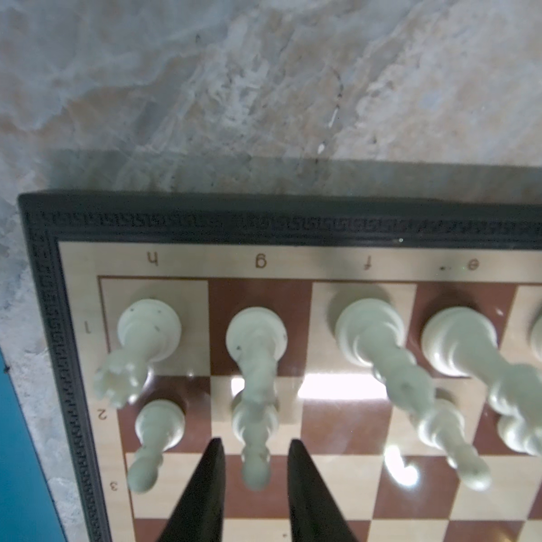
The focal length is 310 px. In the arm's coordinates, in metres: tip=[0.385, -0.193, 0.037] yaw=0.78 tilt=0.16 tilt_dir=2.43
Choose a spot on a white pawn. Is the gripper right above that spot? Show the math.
White pawn: pixel (257, 468)
Spot straight below the gripper: (251, 455)
Gap right in the image ≈ 0.001 m
Gap up in the image ≈ 0.007 m (measured in the arm's xy plane; from this camera angle, the point appears below the landing spot)
Image right, in the arm's axes = (cos(yaw), sin(yaw)) = (cos(0.78), sin(0.78)) = (0.711, 0.703)
Image up, in the arm's axes = (-sin(yaw), cos(yaw)) = (-0.703, 0.711)
Move = gap right · image right + gap up · image up = 0.001 · (0.711, 0.703) + 0.007 · (-0.703, 0.711) = (-0.004, 0.006) m
New position = tip + move = (0.385, -0.193) + (-0.004, 0.006) = (0.381, -0.187) m
Distance to move = √((-0.004)² + 0.006²) = 0.007 m
Lined up (within 0.02 m)? 0.007 < 0.02, so yes
